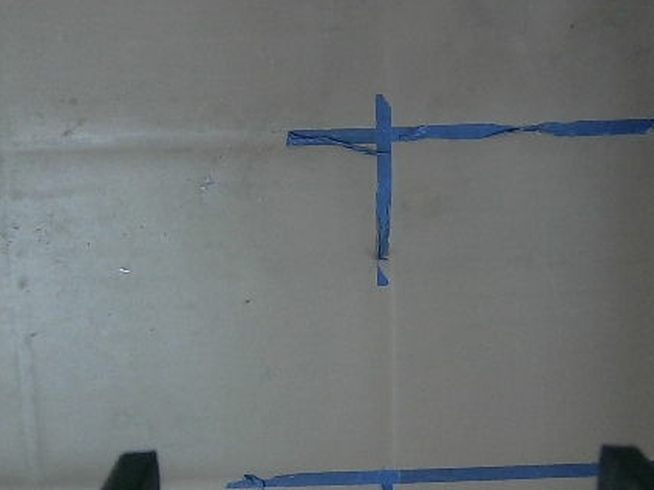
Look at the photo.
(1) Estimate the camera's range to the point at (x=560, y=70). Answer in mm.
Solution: 464 mm
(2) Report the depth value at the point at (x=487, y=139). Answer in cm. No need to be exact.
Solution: 47 cm
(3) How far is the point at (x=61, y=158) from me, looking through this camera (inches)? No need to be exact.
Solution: 18 in
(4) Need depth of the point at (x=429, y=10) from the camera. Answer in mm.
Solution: 454 mm
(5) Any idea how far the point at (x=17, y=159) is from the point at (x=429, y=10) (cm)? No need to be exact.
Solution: 28 cm
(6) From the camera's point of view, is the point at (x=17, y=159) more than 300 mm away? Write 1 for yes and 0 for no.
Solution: 1
